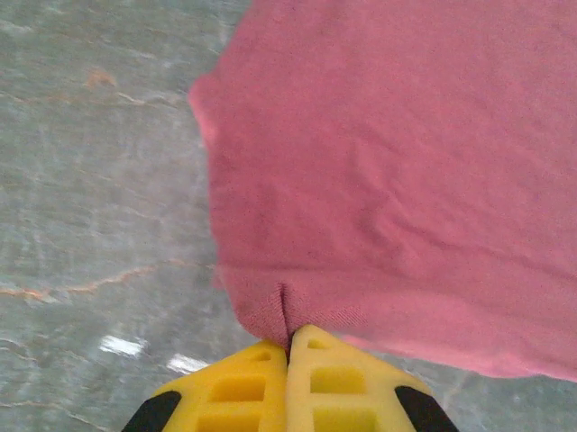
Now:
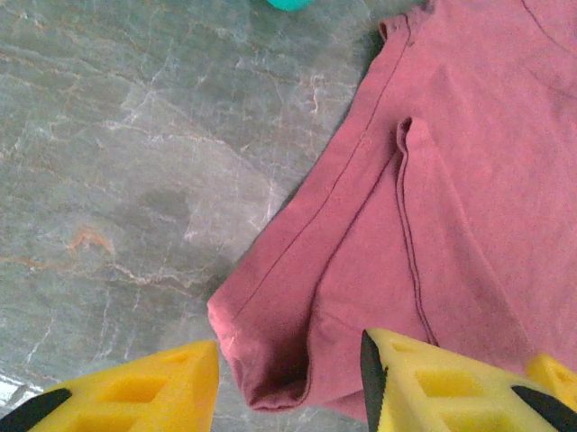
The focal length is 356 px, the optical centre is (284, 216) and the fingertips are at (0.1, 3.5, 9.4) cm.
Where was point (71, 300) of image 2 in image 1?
[95, 120]
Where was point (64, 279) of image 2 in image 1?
[88, 107]
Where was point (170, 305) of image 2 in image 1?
[163, 118]
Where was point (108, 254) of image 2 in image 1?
[113, 86]
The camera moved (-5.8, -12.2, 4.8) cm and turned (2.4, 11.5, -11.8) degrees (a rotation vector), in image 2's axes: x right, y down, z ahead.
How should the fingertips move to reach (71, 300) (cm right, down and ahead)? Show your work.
Match in image 1: (95, 120)
Lens distortion: small
Corrected for the turn = (95, 120) rotated by (-2.4, -11.5, 11.8) degrees = (22, 75)
Shift in y = 75 - 300 = -225 px
Pixels from centre = 75 - 216 = -141 px
Depth = (focal length · move down - pixels from centre · move ahead) / shift = (356 · (-12.2) - (-141) · 4.8) / (-225) = (-4343.2 - (-676.8)) / (-225) = -3666.4 / (-225) = 16.3 cm
Right of the camera = (x - centre x) · depth / focal length = (71 - 284) · 16.3 / 356 = -9.8 cm
Down from the camera = (y - centre y) · depth / focal length = (300 - 216) · 16.3 / 356 = 3.8 cm
From the fingertips = (right, down, depth) - fingertips = (-9.8, 3.8, 16.3) - (0.1, 3.5, 9.4) = (-9.9, 0.3, 6.9) cm
Between the fingers? no
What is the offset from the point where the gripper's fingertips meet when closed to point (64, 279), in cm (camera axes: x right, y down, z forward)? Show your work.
Match in image 1: (88, 107)
Lens distortion: small
Corrected for the turn = (88, 107) rotated by (-2.4, -11.5, 11.8) degrees = (17, 59)
Shift in y = 59 - 279 = -220 px
Pixels from centre = 59 - 216 = -157 px
Depth = (focal length · move down - pixels from centre · move ahead) / shift = (356 · (-12.2) - (-157) · 4.8) / (-220) = (-4343.2 - (-753.6)) / (-220) = -3589.6 / (-220) = 16.3 cm
Right of the camera = (x - centre x) · depth / focal length = (64 - 284) · 16.3 / 356 = -10.1 cm
Down from the camera = (y - centre y) · depth / focal length = (279 - 216) · 16.3 / 356 = 2.9 cm
From the fingertips = (right, down, depth) - fingertips = (-10.1, 2.9, 16.3) - (0.1, 3.5, 9.4) = (-10.2, -0.6, 6.9) cm
Between the fingers? no
